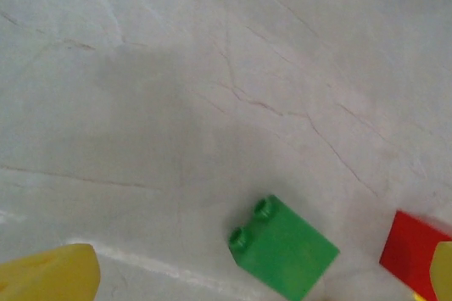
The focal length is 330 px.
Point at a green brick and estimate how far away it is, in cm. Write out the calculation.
Location: (283, 249)
Edges: (247, 223), (317, 280)
Span in pixels = √((317 − 247)² + (280 − 223)²) = 90 px
True span ≈ 4.1 cm
Distance = focal length × true span / span in pixels = 330 × 4.1 / 90 = 15.0 cm
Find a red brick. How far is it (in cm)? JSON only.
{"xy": [415, 249], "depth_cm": 16.2}
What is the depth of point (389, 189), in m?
0.174
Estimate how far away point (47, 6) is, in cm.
11.4
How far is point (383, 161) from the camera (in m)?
0.170
